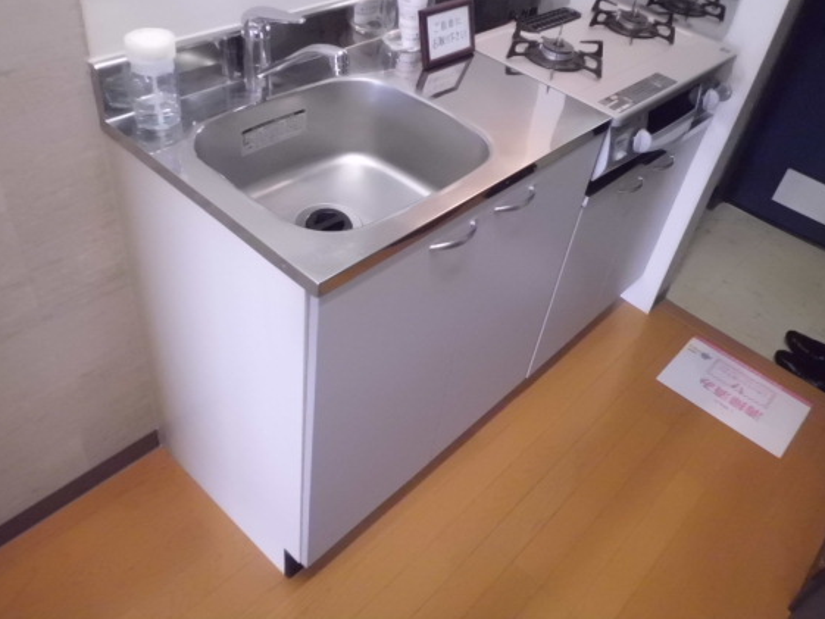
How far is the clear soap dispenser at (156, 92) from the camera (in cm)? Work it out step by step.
Edge pixels: (148, 27), (158, 142)
Actual size ≈ 17.2 cm
Apparent size = √((158 - 148)² + (142 - 27)²) = 115 px
Focal length ≈ 710 px
Depth = focal length · actual size / apparent size = 710 · 17.2 / 115 = 106.2 cm
